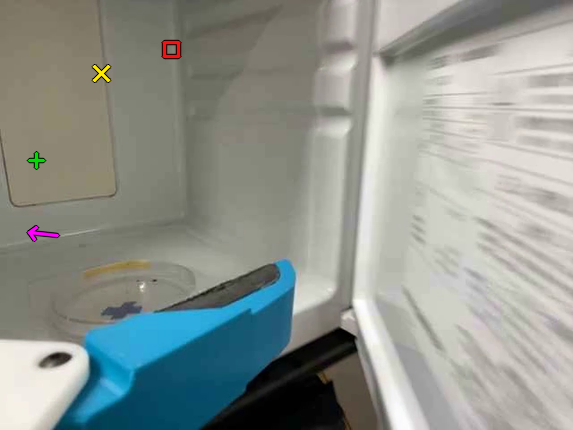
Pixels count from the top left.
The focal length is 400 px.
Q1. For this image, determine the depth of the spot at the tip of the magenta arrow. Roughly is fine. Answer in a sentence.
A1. I'd estimate 37 centimetres.

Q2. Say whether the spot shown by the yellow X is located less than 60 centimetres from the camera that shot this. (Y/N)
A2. Y

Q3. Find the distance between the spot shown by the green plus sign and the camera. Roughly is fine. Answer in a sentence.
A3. I'd say 36 centimetres.

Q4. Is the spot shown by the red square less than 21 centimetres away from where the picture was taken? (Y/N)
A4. N

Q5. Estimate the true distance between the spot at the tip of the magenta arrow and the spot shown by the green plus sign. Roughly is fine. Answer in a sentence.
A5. I'd say 7 centimetres.

